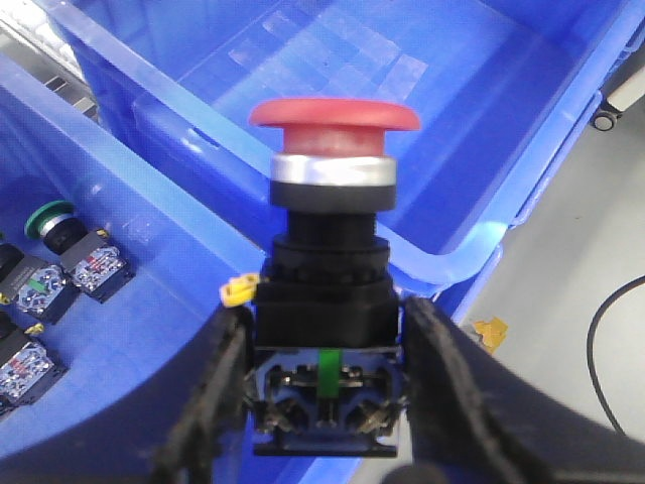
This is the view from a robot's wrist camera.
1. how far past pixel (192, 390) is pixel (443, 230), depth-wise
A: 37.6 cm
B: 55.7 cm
A
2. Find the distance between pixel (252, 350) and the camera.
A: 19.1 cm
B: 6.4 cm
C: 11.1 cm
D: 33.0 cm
C
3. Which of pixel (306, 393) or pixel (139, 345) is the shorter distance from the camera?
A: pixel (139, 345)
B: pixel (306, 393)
B
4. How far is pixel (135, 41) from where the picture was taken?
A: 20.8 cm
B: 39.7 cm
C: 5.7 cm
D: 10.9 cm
B
